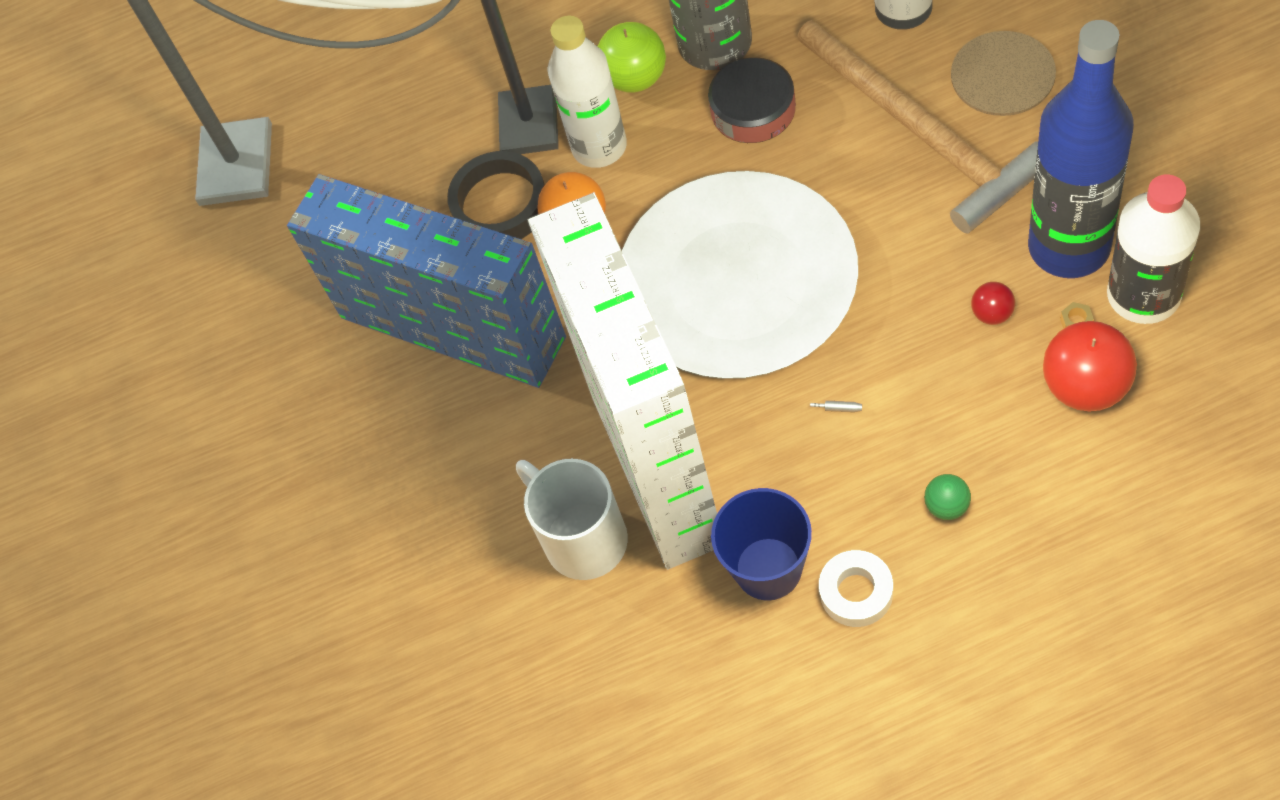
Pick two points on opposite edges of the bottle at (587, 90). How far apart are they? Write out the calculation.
Physical span: about 5.6 cm
Opposite edges: (555, 98), (612, 84)
Span in the image = sqrt((612 - 555)^2 + (98 - 84)^2) = 59 px
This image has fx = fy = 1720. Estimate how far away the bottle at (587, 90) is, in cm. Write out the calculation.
Depth = focal length * physical span / span in the image = 1720 * 5.6 / 59 = 163.3 cm
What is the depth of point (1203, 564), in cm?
144.2
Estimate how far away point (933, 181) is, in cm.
165.4
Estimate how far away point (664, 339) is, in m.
1.60
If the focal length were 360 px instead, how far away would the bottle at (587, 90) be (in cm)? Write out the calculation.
Depth = focal length * physical span / span in the image = 360 * 5.6 / 59 = 34.2 cm
